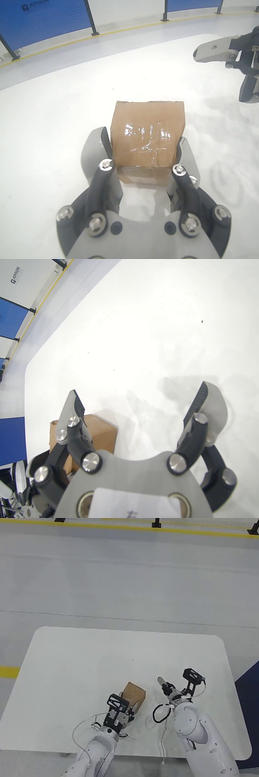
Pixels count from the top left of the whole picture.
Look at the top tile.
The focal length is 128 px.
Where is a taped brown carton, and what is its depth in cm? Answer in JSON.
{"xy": [147, 117], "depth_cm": 13.8}
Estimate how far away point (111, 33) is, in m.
2.283
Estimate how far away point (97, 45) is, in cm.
205.3
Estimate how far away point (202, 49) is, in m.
0.154
